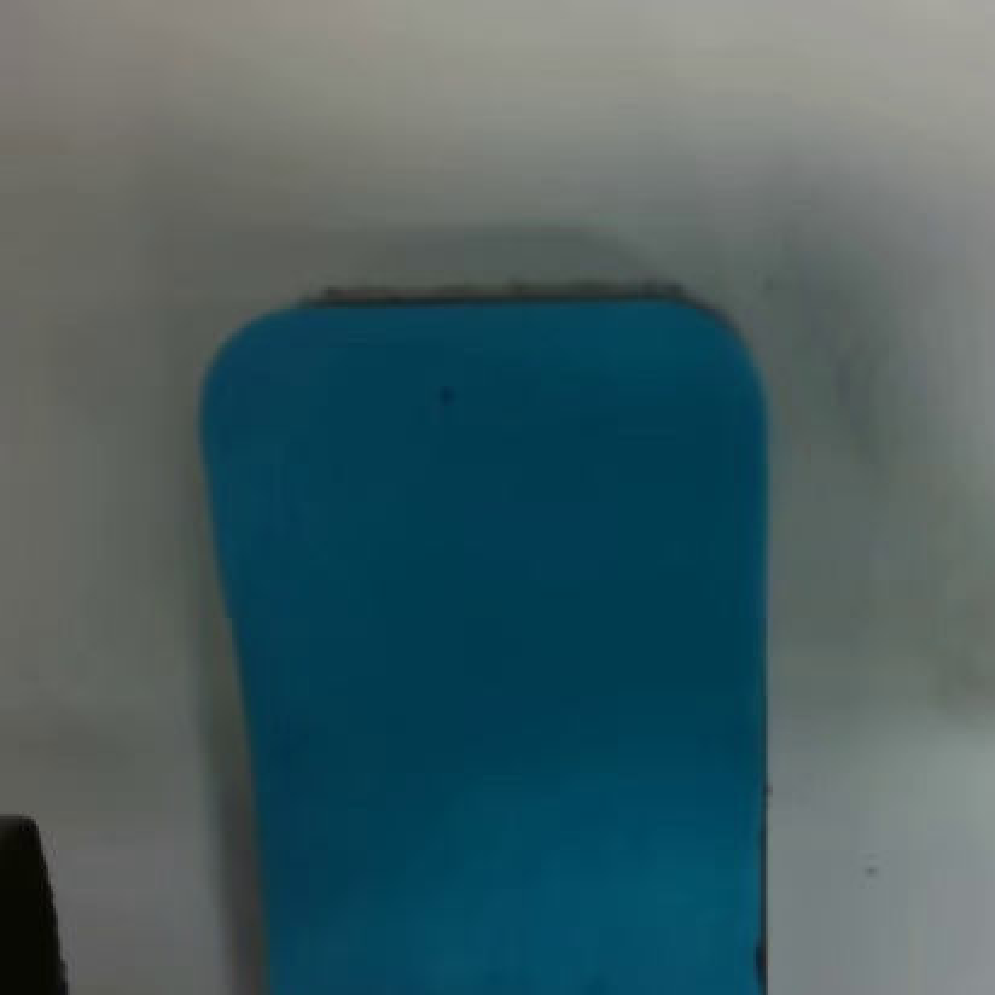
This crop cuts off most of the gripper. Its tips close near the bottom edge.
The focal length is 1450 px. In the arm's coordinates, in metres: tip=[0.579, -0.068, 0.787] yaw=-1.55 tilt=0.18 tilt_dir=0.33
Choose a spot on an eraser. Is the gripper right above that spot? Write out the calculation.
Eraser: pixel (501, 728)
Spot straight below the gripper: (673, 849)
Gap right in the picture ≈ -0.016 m
Gap up in the picture ≈ 0.012 m
Picture right, in the arm's axes = (cos(yaw), sin(yaw)) = (cos(-1.55), sin(-1.55)) = (0.021, -1.000)
Picture up, in the arm's axes = (-sin(yaw), cos(yaw)) = (1.000, 0.021)
Move = gap right · picture right + gap up · picture up = -0.016 · (0.021, -1.000) + 0.012 · (1.000, 0.021) = (0.012, 0.016) m
New position = tip + move = (0.579, -0.068) + (0.012, 0.016) = (0.591, -0.052) m
Distance to move = √(0.012² + 0.016²) = 0.02000 m
Lined up (within 0.02 m)? 0.02000 ≥ 0.02, so no
